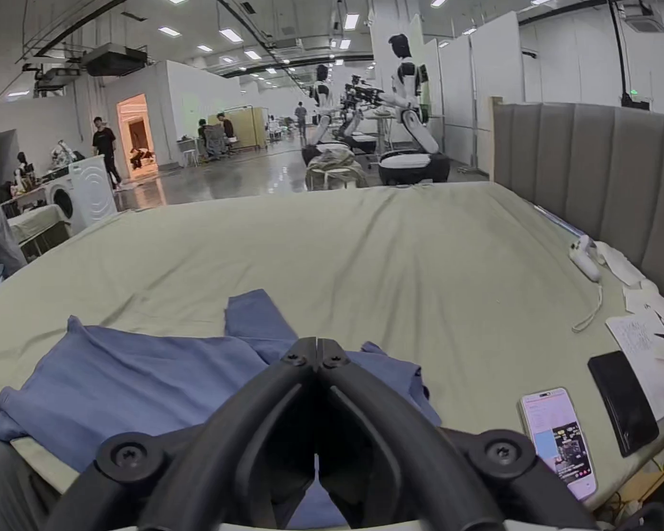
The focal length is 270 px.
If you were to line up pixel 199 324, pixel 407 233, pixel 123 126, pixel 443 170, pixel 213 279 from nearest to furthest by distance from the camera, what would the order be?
pixel 199 324 → pixel 213 279 → pixel 407 233 → pixel 443 170 → pixel 123 126

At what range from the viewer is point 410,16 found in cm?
398.5

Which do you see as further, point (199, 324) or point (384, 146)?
point (384, 146)

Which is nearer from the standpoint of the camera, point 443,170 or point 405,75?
point 405,75

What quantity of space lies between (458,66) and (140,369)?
415.4cm

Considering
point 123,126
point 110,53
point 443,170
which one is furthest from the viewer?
point 123,126

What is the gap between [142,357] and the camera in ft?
1.108

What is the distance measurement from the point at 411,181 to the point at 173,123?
240.53 inches

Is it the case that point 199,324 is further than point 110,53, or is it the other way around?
point 110,53

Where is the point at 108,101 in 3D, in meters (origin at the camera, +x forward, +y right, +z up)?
(4.659, -6.021, 4.202)

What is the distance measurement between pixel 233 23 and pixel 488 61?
21.884 ft

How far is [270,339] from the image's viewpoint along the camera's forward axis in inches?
15.28

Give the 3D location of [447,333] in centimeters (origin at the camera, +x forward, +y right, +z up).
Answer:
(37.3, 17.0, -10.3)

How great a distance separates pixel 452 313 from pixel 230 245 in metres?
0.548

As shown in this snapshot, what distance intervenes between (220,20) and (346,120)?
467.1cm

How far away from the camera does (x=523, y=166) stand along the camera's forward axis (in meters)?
0.786

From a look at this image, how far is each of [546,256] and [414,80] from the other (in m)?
2.200

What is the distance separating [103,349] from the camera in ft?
1.106

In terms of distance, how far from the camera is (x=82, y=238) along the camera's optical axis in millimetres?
842

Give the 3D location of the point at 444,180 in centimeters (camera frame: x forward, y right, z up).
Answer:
(245.0, 112.6, 80.7)

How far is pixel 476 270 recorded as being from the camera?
498mm

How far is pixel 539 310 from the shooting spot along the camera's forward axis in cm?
37.3

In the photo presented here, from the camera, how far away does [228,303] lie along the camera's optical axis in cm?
46.6
